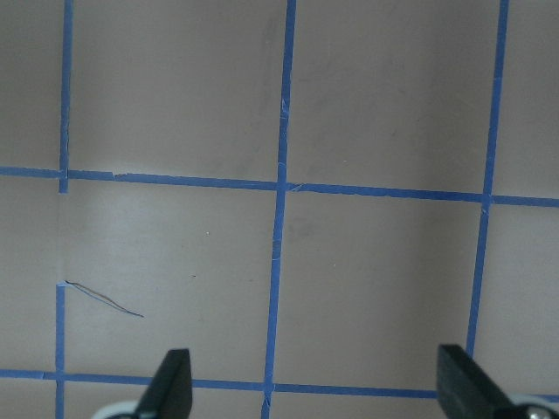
Estimate how far from the lens the surface at 188,312 is. Measure in inches. Leave out the unit.
18.7

How far away does the surface at 219,44 sit from the point where this was shot? Measure in inches. Leave out the unit.
17.6

i need the depth for the surface at 27,161
Measure in inches. Leave out the unit.
17.9

Along the viewing direction, how far away is the surface at 541,378? Measure in inches. Leave out the unit.
19.3

Could you work out the distance between the surface at 219,44 and the surface at 325,270? Measure in inches. Leave out the unit.
11.0

What's the camera depth reading for the surface at 325,270? Measure in inches. Leave out the unit.
18.6

Depth to the surface at 99,228, please. Measure in inches. Leave out the unit.
18.3

Depth estimate for the surface at 464,106, please. Measure in inches. Leave out the unit.
18.1

